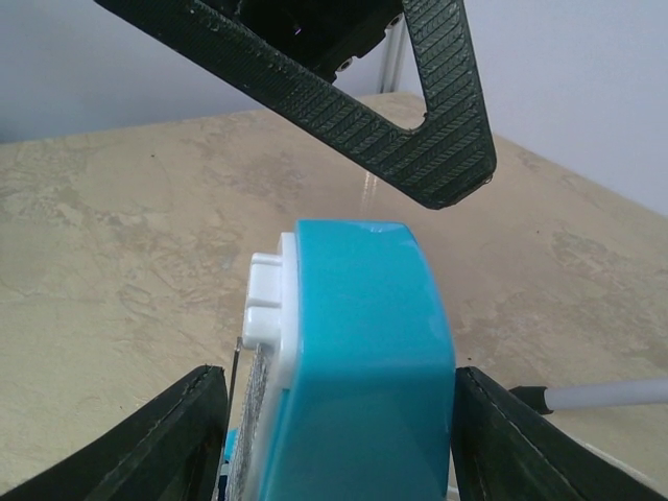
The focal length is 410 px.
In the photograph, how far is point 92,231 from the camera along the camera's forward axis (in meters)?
0.38

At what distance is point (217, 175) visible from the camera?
47.8 centimetres

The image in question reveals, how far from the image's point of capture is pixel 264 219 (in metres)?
0.42

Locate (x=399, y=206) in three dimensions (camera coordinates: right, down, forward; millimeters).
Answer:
(74, -48, 466)

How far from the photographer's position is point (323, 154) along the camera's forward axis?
549 millimetres

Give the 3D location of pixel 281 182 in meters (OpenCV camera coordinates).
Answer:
(-0.062, -0.078, 0.481)

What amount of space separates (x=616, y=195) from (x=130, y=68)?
686 millimetres

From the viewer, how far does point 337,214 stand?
441 millimetres

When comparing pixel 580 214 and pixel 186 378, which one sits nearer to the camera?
pixel 186 378

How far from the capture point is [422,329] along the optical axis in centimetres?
6.4

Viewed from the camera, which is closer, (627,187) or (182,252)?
(182,252)

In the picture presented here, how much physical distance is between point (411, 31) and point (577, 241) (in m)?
0.46

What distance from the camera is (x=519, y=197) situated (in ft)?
1.69

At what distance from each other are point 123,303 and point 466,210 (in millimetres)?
366

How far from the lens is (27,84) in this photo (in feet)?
1.65

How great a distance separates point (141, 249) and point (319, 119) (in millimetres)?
334

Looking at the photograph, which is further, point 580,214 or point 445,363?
point 580,214

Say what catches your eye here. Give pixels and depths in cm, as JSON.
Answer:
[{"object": "small metronome", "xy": [360, 344], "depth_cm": 6.1}]
